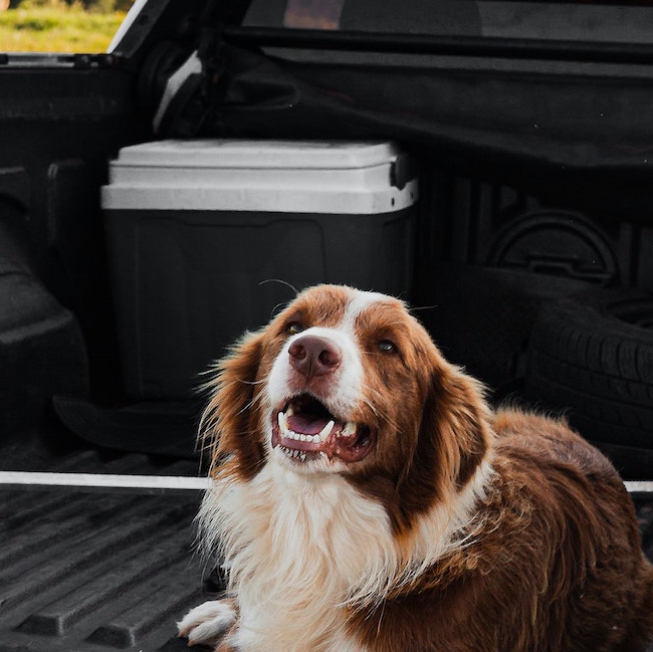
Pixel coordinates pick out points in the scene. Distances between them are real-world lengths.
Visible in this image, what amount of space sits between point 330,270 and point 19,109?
946 millimetres

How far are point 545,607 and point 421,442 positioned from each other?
405 millimetres

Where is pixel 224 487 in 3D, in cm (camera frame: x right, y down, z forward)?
(-19, 30, 313)

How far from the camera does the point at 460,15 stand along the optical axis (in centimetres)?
483

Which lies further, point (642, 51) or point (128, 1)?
point (128, 1)

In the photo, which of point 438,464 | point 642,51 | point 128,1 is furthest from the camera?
point 128,1

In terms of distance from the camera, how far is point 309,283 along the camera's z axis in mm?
4658

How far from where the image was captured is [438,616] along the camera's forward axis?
2.94 meters

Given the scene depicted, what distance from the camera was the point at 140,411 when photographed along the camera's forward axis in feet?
15.5

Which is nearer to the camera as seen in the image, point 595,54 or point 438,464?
point 438,464

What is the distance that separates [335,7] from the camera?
195 inches

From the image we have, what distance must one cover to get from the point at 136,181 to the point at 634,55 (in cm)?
142

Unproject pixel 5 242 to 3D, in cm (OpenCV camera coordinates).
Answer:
(-85, -22, 447)

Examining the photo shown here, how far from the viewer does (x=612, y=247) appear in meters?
4.96

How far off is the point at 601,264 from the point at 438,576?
219 centimetres

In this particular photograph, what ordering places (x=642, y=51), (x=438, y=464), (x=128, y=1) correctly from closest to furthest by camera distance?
(x=438, y=464)
(x=642, y=51)
(x=128, y=1)

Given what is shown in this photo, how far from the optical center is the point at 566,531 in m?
3.18

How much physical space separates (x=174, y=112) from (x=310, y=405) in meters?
2.33

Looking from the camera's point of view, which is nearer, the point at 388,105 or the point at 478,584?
the point at 478,584

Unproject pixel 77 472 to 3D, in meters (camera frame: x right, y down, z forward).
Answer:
(-0.64, 0.38, 4.31)

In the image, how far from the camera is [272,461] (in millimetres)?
2978

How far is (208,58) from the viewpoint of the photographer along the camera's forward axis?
5074 millimetres

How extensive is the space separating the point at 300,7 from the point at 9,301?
1.30 meters
